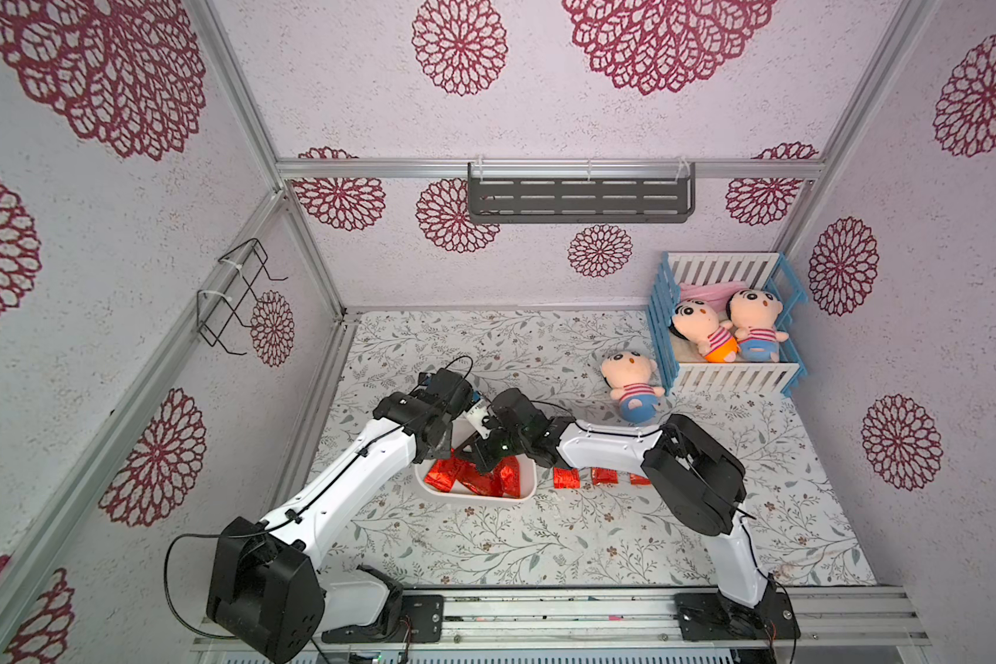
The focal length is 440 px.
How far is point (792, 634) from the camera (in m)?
0.737
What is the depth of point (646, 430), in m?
0.584
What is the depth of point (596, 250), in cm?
115.3
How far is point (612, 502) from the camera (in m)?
0.890
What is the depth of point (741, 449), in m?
0.969
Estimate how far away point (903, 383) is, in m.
0.791
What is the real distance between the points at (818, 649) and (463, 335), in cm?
96.3
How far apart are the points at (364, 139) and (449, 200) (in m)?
0.215
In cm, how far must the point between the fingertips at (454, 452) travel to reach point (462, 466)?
3.4
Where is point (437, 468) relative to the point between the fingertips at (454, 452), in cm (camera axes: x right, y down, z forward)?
-2.7, 2.5, -3.1
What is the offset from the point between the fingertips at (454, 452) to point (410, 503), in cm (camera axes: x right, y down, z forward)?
-9.2, 10.7, 1.3
